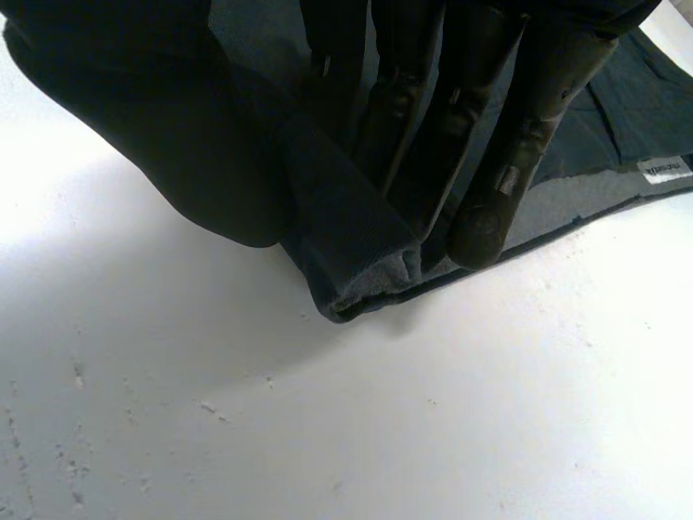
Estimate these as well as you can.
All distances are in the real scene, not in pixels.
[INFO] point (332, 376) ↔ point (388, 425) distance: 2.3 cm
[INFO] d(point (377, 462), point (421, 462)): 1.5 cm
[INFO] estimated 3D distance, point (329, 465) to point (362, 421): 1.5 cm
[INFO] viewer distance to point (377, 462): 12.4 cm
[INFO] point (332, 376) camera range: 12.9 cm
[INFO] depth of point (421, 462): 12.9 cm
